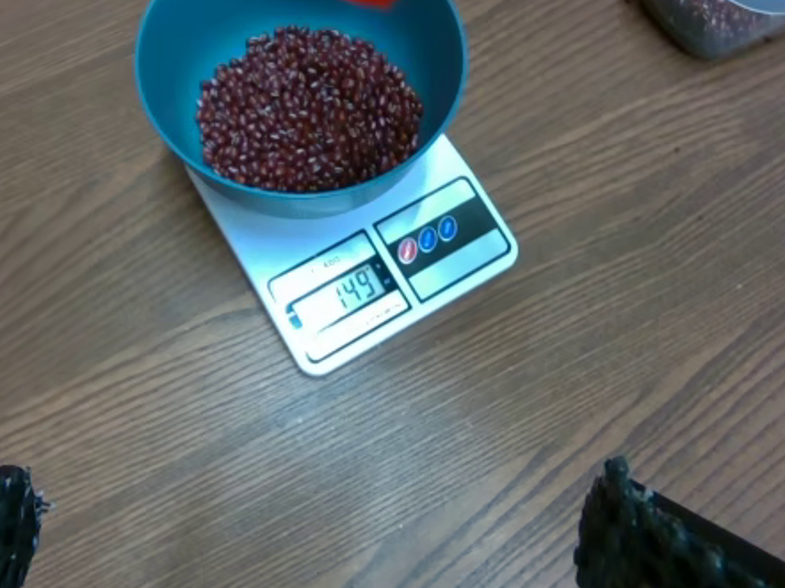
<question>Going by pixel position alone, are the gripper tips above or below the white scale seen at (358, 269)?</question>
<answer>The gripper tips appear below the white scale seen at (358, 269) in the photo.</answer>
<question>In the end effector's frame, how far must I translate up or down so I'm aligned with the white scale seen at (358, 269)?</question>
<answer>The gripper should go 65 mm down.</answer>
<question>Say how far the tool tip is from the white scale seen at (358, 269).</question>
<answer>Something like 254 mm.</answer>
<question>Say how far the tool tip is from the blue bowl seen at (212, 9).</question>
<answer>Something like 317 mm.</answer>
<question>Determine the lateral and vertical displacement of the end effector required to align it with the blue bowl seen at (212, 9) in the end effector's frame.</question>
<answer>Shift 62 mm left and 74 mm up.</answer>
